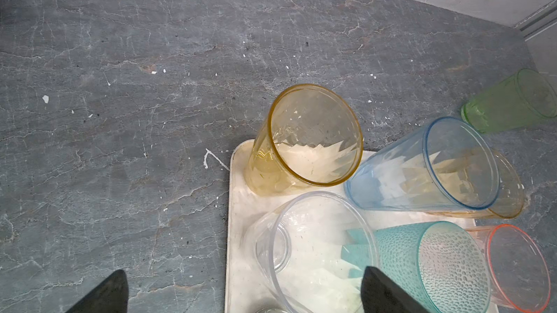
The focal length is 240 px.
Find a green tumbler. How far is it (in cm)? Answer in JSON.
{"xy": [521, 102], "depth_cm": 36.0}
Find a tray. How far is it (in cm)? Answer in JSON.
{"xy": [247, 293], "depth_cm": 27.0}
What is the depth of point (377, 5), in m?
0.486
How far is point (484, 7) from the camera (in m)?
0.562
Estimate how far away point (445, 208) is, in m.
0.217
